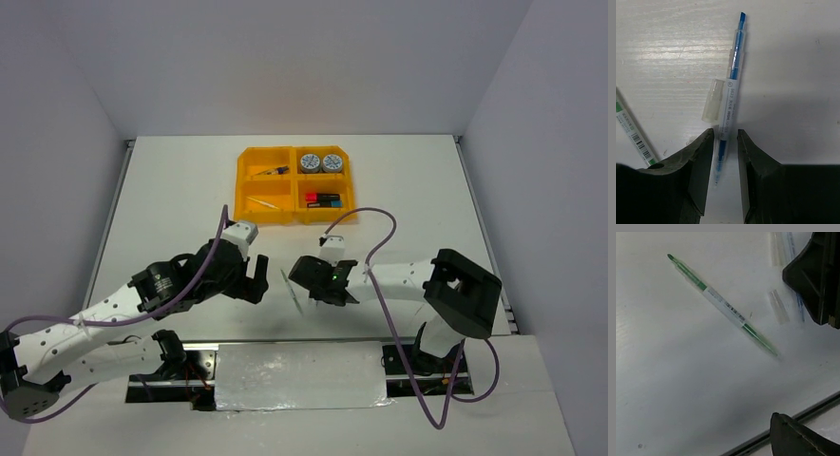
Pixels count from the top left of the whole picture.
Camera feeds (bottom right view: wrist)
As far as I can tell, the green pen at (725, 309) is 0.314 m from the camera.
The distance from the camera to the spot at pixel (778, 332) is 0.331 m.
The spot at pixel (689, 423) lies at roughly 0.306 m from the camera.
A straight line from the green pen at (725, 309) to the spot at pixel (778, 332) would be 0.058 m long.
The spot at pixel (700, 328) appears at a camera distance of 0.310 m.
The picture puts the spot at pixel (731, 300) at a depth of 0.319 m.
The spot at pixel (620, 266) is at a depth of 0.291 m.
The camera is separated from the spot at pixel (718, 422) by 0.314 m.
